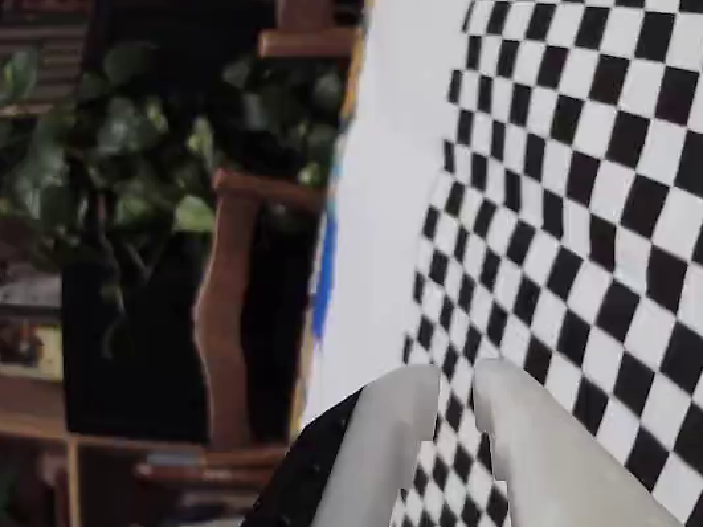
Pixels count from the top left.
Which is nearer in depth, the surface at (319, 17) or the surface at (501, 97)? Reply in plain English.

Of the two, the surface at (319, 17) and the surface at (501, 97), the one nearest the camera is the surface at (501, 97).

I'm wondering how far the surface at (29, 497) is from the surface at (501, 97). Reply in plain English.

The vector from the surface at (501, 97) to the surface at (29, 497) has a length of 1.491 meters.

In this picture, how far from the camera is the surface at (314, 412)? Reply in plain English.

The camera depth at the surface at (314, 412) is 0.634 meters.

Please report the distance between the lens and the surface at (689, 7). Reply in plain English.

The distance from the camera to the surface at (689, 7) is 0.210 meters.

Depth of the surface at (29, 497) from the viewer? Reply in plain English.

The z-distance from the camera to the surface at (29, 497) is 1.416 meters.

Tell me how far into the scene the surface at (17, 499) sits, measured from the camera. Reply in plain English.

As far as I can tell, the surface at (17, 499) is 1.415 meters from the camera.

